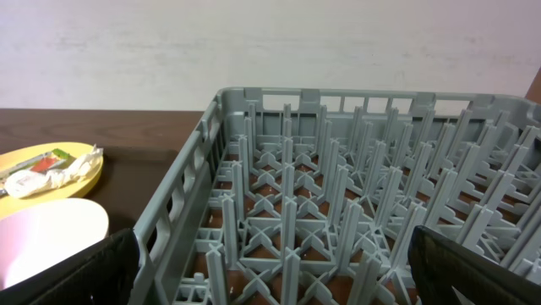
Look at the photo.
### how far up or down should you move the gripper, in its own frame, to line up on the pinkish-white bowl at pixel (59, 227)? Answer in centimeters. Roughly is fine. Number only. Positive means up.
-12

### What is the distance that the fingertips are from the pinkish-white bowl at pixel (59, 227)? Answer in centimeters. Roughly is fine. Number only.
29

